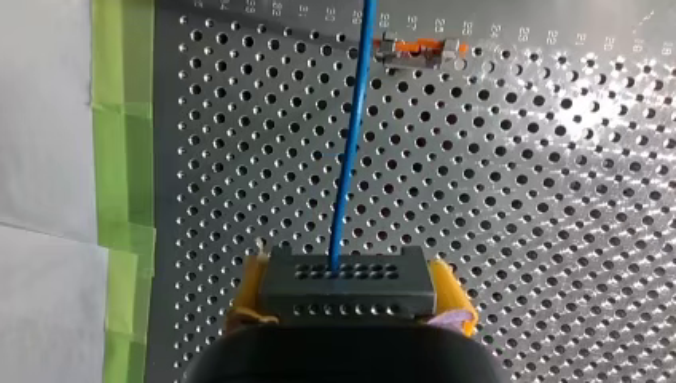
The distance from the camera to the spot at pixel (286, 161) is 0.386 m.
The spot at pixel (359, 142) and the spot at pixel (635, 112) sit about 0.202 m from each other.
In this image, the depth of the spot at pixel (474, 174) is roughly 0.376 m.
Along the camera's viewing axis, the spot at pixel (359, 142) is 0.373 m out.
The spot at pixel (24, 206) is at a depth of 0.419 m.
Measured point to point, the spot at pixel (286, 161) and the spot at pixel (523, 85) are 0.189 m apart.
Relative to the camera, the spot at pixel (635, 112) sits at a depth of 0.351 m.
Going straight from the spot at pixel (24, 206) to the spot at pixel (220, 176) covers 0.180 m.
